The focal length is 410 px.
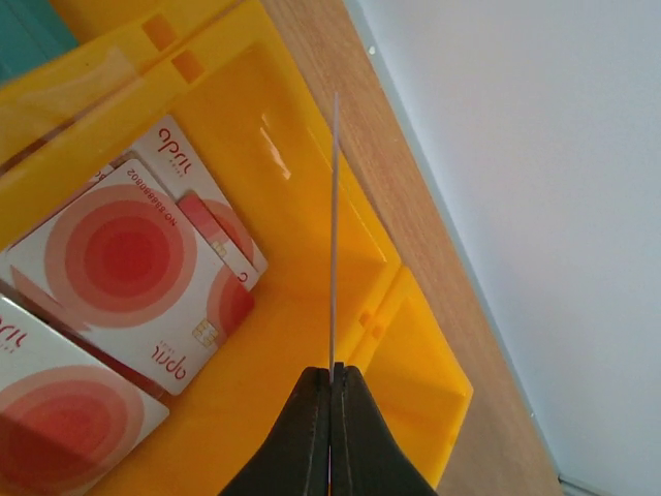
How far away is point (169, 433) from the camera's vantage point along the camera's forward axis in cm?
16.2

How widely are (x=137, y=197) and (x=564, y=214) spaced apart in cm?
32.3

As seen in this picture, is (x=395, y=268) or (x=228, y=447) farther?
(x=395, y=268)

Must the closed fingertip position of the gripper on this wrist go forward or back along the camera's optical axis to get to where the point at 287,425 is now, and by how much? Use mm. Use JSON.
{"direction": "back", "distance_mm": 29}

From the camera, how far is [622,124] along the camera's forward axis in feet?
0.842

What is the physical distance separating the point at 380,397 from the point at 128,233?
18.7 cm

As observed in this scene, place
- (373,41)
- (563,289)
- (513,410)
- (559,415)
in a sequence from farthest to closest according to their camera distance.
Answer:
(559,415) → (513,410) → (563,289) → (373,41)

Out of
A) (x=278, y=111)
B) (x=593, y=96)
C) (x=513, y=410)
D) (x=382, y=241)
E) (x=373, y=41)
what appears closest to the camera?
(x=278, y=111)

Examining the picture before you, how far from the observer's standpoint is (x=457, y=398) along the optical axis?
24.0 centimetres

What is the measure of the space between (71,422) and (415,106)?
0.988 feet

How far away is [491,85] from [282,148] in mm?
203

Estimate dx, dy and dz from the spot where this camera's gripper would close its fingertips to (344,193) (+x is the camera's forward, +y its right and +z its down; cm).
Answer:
(5.8, 0.6, -5.3)

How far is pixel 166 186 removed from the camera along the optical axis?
160 mm

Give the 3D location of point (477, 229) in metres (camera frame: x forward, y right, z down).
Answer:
(0.398, 0.148, -0.015)

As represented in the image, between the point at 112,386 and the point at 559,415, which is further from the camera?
the point at 559,415

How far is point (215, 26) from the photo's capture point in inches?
4.28

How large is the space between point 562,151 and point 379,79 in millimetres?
144

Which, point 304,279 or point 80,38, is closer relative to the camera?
point 80,38

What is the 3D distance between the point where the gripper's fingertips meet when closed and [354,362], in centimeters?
6.8

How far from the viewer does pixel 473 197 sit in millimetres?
369

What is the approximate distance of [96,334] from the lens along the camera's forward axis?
0.476 ft

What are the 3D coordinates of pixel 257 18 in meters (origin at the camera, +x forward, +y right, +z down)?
(0.118, -0.020, -0.067)

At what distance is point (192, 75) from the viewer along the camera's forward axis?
4.13 inches

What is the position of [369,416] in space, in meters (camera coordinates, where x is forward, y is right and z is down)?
(0.069, 0.007, 0.029)

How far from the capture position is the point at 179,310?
16.7 centimetres

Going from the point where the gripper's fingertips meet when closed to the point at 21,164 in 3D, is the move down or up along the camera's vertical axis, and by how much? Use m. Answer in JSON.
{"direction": "up", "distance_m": 0.050}

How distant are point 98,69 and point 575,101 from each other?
0.279 metres
